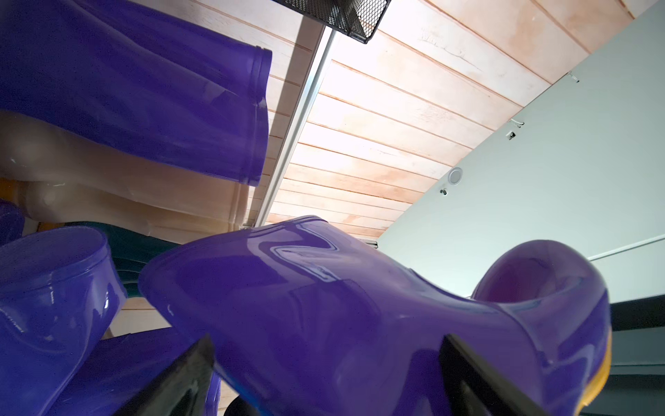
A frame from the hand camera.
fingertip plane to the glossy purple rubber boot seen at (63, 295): 58 mm.
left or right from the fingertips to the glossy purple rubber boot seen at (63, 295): Left.
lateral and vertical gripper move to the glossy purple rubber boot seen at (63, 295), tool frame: 184 mm left, then 33 mm down.
